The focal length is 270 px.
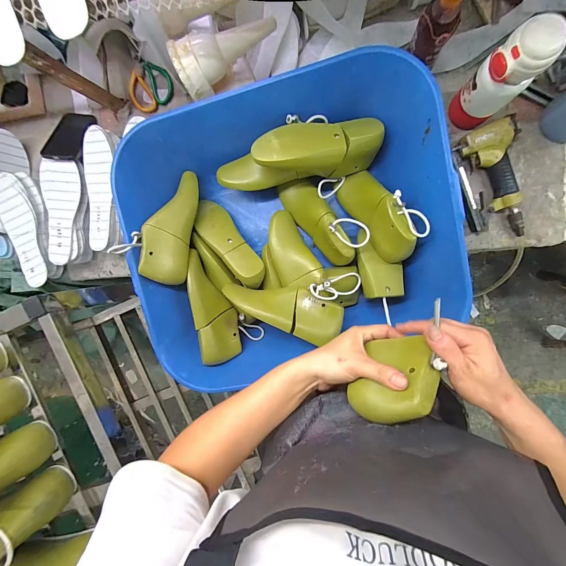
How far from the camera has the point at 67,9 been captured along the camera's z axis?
333 mm

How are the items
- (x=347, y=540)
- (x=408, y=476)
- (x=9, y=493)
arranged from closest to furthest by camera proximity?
(x=347, y=540) → (x=408, y=476) → (x=9, y=493)

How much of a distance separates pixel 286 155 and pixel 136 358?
78.8 centimetres

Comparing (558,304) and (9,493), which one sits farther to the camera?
(558,304)

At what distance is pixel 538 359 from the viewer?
1.218 m

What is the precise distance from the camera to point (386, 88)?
46.5 cm

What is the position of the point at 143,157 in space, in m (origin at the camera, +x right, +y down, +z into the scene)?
(-0.262, -0.236, 0.508)

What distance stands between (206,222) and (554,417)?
5.588 feet

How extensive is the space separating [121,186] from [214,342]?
1.128 feet

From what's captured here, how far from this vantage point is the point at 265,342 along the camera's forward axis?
61.6cm

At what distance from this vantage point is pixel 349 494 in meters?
0.197

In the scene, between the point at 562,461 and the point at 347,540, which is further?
the point at 562,461

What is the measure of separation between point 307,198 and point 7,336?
0.571 meters

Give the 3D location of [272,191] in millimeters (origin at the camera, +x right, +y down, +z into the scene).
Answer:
(-24, -208, 620)

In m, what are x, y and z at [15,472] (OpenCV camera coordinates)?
(-0.368, 0.261, 0.372)

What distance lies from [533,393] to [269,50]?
1662 millimetres

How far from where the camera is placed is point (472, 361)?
11.34 inches

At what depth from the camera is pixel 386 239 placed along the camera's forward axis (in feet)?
1.684

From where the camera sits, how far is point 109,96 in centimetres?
60.1

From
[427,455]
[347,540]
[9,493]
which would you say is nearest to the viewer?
[347,540]

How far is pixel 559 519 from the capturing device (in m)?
0.209

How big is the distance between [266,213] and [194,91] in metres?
0.263

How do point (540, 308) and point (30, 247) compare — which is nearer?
point (30, 247)
